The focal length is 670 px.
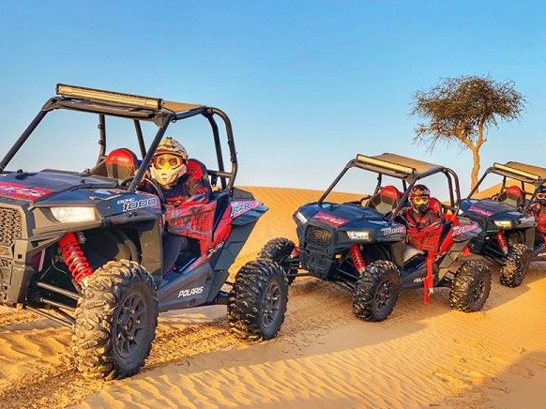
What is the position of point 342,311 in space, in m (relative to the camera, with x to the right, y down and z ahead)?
(0.95, 1.46, 9.07)

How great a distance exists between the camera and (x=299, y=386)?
5563 mm

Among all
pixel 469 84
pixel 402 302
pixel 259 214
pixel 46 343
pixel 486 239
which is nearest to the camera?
pixel 46 343

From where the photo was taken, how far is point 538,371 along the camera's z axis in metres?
7.86

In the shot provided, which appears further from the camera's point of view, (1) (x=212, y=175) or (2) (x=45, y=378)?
(1) (x=212, y=175)

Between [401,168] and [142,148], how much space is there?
451 centimetres

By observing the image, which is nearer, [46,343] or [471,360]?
[46,343]

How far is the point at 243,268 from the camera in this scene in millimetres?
6600

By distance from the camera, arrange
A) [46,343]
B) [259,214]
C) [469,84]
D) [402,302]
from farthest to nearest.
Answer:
[469,84] → [402,302] → [259,214] → [46,343]

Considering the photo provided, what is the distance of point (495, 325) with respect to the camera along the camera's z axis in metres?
10.1

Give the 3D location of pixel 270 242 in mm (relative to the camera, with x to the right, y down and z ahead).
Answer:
(-34, 549, 9633)

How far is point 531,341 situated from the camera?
9.51 m

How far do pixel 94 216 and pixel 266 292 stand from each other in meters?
2.44

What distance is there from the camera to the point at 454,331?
918cm

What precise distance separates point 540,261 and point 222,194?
11032 millimetres

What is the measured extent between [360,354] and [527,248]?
24.6 feet

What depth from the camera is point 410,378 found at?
6.67 meters

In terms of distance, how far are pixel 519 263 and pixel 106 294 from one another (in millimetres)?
10348

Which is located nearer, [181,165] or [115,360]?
[115,360]

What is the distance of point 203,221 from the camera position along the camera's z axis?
20.3 ft

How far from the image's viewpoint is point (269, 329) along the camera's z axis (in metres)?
6.64

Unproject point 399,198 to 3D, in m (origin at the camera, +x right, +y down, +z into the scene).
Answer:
(1.91, -0.09, 10.09)

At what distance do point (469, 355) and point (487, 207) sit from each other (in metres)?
6.08
